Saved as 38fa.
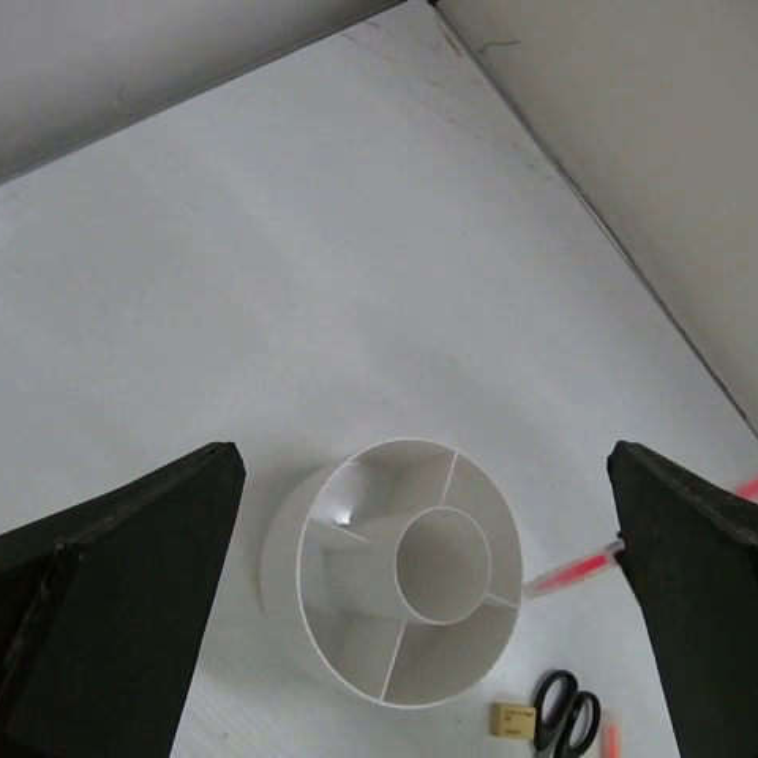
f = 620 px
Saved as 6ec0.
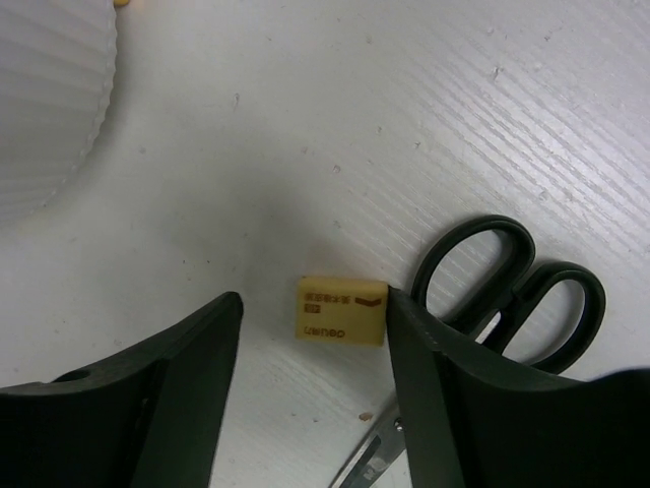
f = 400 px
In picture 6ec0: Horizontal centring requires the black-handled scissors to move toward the left.
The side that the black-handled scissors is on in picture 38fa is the right.
